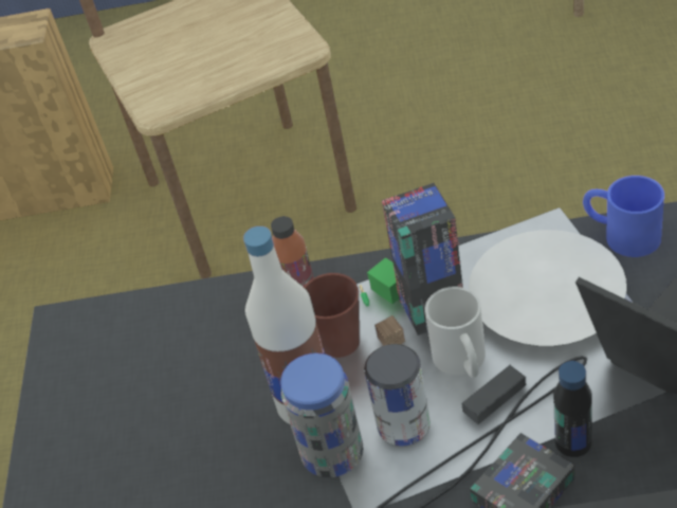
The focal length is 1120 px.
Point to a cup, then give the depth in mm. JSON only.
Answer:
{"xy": [332, 302], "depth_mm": 1477}

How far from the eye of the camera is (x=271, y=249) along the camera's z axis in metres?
1.22

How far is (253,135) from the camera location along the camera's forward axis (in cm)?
293.4

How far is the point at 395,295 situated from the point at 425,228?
0.19 meters

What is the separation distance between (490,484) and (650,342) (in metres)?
0.24

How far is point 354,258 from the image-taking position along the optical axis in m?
1.59

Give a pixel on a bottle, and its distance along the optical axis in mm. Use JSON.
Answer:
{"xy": [291, 250], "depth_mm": 1490}

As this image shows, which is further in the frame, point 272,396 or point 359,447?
point 272,396

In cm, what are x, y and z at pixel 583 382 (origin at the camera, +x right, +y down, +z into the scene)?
(26.8, 14.0, 122.6)

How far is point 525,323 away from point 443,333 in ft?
0.48

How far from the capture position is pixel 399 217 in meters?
1.36

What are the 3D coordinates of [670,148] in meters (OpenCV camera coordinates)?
(0.784, -0.249, 2.655)

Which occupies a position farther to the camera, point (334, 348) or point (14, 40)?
point (14, 40)

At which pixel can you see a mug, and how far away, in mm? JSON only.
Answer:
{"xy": [630, 225], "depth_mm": 1473}

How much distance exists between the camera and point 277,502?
133.4 cm

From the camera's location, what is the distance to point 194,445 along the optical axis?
141.1 cm

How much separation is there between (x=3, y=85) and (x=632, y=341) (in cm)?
176.0

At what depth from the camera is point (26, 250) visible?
2.76 metres

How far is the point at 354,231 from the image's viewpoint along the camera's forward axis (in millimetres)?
2629

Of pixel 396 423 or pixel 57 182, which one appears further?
pixel 57 182
